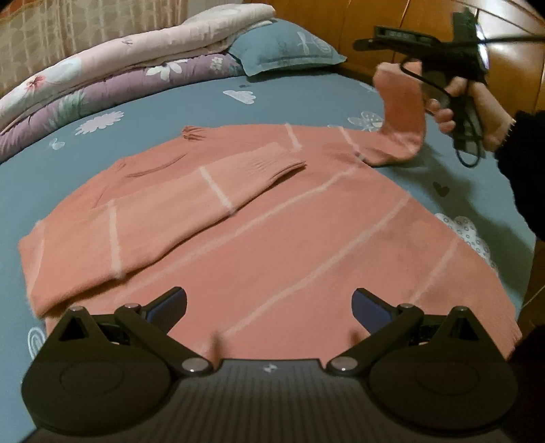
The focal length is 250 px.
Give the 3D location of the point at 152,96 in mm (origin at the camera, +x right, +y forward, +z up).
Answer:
(-355, 636, 403)

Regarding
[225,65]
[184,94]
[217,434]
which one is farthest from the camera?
[225,65]

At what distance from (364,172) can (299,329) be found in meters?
0.250

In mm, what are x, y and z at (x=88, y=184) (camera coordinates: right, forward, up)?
(-280, 315, 70)

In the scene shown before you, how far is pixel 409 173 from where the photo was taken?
1.217 feet

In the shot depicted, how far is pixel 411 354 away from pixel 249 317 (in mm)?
155

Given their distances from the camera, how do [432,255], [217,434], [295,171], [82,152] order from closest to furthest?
[217,434] < [432,255] < [295,171] < [82,152]

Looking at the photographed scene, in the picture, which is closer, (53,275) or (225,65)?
(53,275)

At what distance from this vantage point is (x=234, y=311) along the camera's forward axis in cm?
20.0

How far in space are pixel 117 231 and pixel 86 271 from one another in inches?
2.35

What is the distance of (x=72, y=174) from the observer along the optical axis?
0.349 m

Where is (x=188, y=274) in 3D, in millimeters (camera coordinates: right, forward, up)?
(-75, 224, -42)

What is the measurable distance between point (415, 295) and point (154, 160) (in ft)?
1.288

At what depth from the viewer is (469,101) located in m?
0.191

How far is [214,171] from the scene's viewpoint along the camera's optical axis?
32.6cm

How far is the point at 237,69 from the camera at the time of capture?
755 millimetres

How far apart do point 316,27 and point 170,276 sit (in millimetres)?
1147

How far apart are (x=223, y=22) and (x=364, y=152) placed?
2.379 ft

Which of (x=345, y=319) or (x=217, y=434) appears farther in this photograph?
(x=345, y=319)

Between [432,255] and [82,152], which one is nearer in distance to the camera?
[432,255]

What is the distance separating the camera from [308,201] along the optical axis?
29.7cm

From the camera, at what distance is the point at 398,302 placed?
8.16 inches

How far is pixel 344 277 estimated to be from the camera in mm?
226
